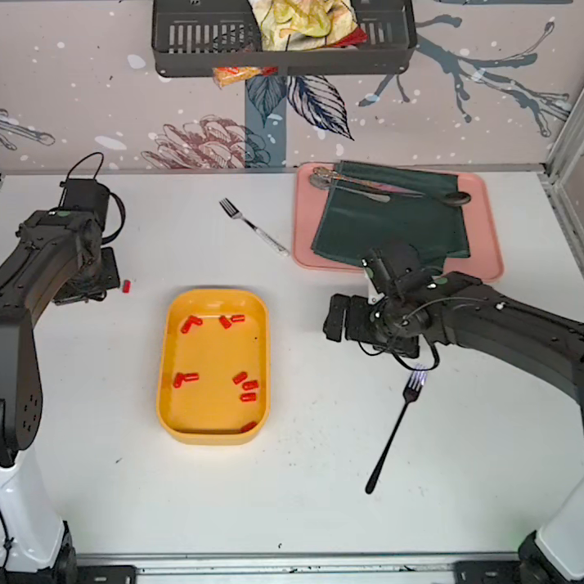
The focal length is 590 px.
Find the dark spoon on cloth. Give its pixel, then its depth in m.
(326, 177), 1.207 m
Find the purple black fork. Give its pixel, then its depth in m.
(415, 383), 0.928 m
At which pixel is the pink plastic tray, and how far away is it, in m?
(311, 201), 1.179 m
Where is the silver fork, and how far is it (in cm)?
(281, 249), 110.1 cm
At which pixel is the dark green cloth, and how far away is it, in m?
(353, 226), 1.149 m
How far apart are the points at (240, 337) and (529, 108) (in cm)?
75.0
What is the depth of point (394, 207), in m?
1.169
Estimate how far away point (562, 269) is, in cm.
108.0
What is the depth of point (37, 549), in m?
0.617
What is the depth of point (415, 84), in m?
1.150
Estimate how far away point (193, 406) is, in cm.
91.4
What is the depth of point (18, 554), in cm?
61.6
